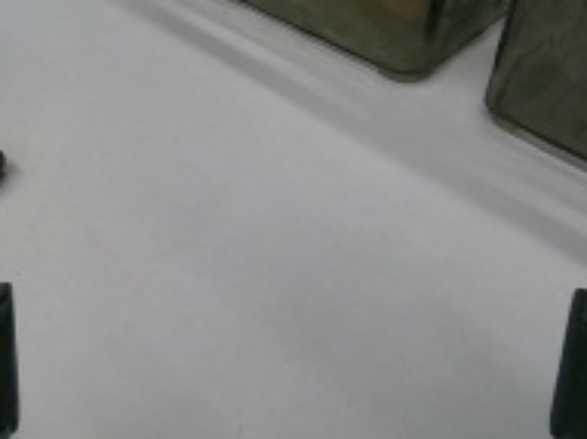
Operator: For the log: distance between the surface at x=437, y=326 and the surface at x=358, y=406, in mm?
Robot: roughly 29 millimetres
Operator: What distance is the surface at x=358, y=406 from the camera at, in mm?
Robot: roughly 149 millimetres
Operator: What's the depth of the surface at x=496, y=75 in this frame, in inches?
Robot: roughly 8.0 inches
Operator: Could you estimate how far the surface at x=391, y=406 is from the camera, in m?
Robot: roughly 0.149 metres
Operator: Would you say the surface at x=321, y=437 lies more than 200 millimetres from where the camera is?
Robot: no
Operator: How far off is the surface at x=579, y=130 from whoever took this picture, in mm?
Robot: roughly 193 millimetres
